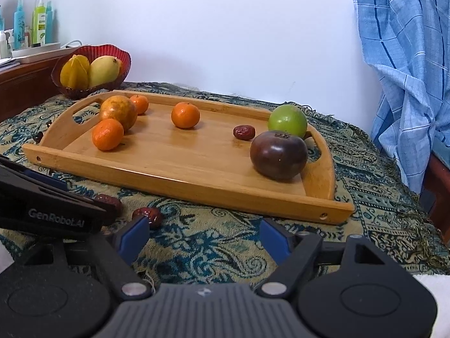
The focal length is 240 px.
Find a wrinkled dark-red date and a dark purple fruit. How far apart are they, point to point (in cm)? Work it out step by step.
Wrinkled dark-red date: at (155, 216), depth ≈ 19.1 cm
Dark purple fruit: at (278, 154), depth ≈ 23.9 cm
Offset in the image plane ≈ 12.8 cm
Depth offset = 23.9 - 19.1 = 4.8 cm
Distance = sqrt(offset in the image plane^2 + depth offset^2) = sqrt(12.8^2 + 4.8^2) = 13.7 cm
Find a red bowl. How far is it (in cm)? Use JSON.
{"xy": [92, 52], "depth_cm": 60.3}
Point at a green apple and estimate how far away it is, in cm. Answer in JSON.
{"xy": [287, 117], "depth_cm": 31.3}
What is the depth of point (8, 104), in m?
0.430
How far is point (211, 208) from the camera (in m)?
0.224
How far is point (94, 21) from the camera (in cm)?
67.1
